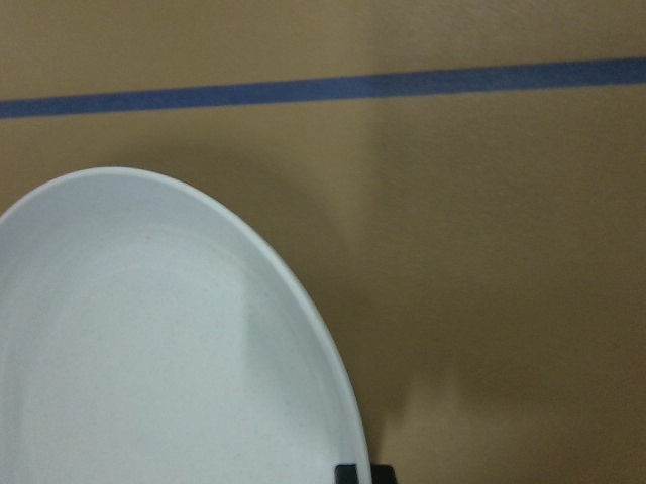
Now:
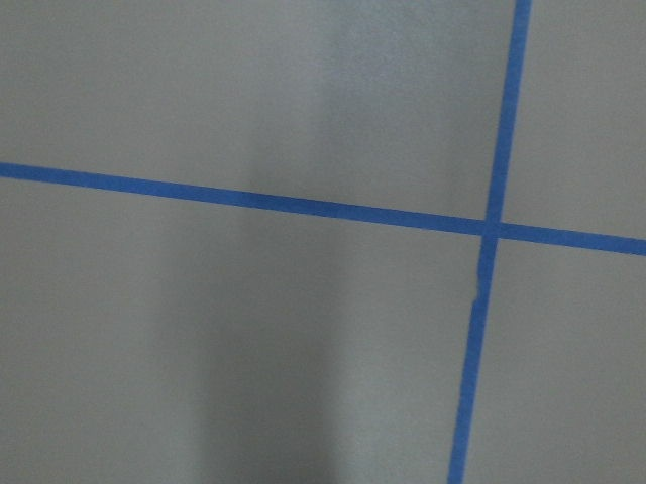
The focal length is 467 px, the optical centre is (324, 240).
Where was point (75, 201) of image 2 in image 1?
[117, 132]
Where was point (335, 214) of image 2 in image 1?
[493, 85]
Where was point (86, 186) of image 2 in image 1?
[129, 109]
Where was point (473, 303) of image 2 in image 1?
out of view
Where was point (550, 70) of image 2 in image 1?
out of view
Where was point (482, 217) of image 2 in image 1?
out of view
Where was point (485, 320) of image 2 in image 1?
out of view
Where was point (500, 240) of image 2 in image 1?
out of view
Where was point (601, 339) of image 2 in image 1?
out of view
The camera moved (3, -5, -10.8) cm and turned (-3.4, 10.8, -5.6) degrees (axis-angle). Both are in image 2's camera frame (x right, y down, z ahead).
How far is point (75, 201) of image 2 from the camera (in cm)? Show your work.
In image 1: (117, 132)
Lens distortion: small
Without the rotation = (117, 132) rotated by (3.4, -10.8, 5.6) degrees = (11, 61)
Parallax in y = 61 − 201 = -140 px
Pixels from centre = 61 − 240 = -179 px
Depth = (focal length × move down − pixels from centre × move ahead) ÷ parallax = (467 × (-5) − (-179) × (-10.8)) ÷ (-140) = (-2335 − 1933.2) ÷ (-140) = -4268.2 ÷ (-140) = 30.5 cm
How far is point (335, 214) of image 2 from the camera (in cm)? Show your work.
In image 1: (493, 85)
Lens distortion: small
Without the rotation = (493, 85) rotated by (3.4, -10.8, 5.6) degrees = (416, 75)
Parallax in y = 75 − 214 = -139 px
Pixels from centre = 75 − 240 = -165 px
Depth = (focal length × move down − pixels from centre × move ahead) ÷ parallax = (467 × (-5) − (-165) × (-10.8)) ÷ (-139) = (-2335 − 1782) ÷ (-139) = -4117 ÷ (-139) = 29.6 cm
